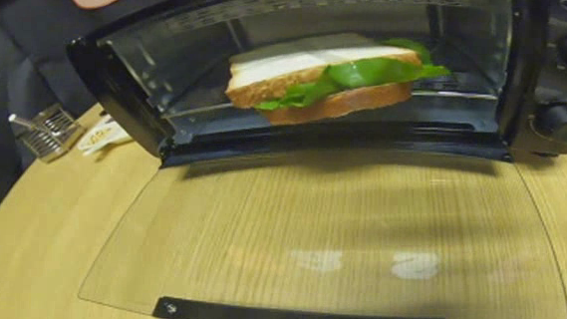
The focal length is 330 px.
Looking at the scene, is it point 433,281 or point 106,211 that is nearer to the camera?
point 433,281

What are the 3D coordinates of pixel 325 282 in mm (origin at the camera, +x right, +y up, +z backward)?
(24, -83, -179)

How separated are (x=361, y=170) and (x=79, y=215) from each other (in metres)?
0.306

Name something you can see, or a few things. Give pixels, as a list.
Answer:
- open glass door (328, 247)

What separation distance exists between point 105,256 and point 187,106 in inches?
6.70

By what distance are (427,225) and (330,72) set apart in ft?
0.400

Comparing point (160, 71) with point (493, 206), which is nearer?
point (493, 206)

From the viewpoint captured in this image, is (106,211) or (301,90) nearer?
(301,90)

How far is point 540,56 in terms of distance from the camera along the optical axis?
132mm

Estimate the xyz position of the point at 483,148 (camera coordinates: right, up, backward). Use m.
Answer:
(0.132, 0.017, -0.193)

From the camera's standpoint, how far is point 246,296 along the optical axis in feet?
0.612

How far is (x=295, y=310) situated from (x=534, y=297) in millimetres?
147

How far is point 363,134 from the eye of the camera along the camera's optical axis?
23.4 centimetres

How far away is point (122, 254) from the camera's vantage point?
0.245 meters

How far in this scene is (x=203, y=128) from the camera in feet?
0.975

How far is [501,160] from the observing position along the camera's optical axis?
18.6 cm

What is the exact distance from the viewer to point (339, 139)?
0.787 feet

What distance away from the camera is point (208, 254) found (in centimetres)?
21.8
